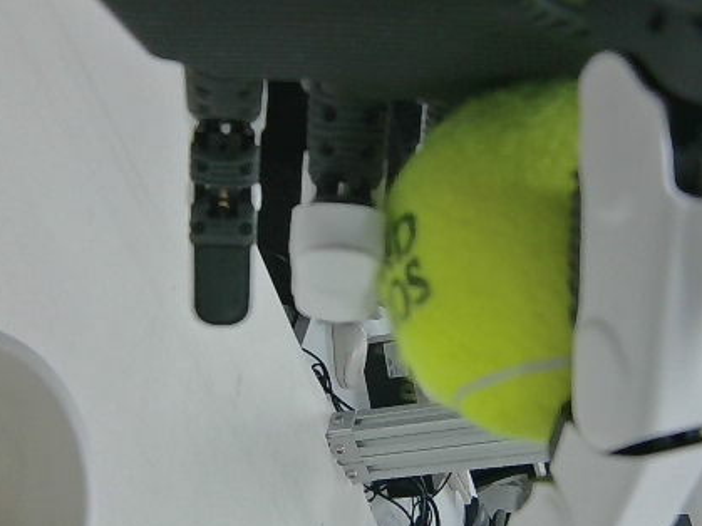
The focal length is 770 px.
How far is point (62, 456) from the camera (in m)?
0.253
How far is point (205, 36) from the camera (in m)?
0.090
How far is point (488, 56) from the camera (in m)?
0.095
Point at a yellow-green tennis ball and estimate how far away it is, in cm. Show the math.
Pixel: (481, 208)
Endpoints: (473, 420), (484, 96)
Span in the image = sqrt((484 - 473)^2 + (420 - 96)^2) = 324 px
Physical span ≈ 4.8 cm
Distance = focal length * physical span / span in the image = 770 * 4.8 / 324 = 11.4 cm
